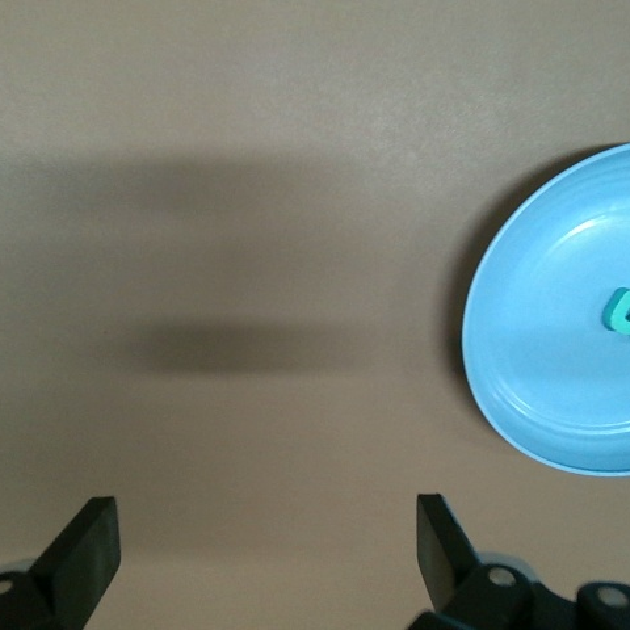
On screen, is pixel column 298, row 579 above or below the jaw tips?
Below.

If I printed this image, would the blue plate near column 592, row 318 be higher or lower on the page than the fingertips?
Higher.

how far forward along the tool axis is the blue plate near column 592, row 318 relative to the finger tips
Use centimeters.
14.0

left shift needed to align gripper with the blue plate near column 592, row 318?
No.

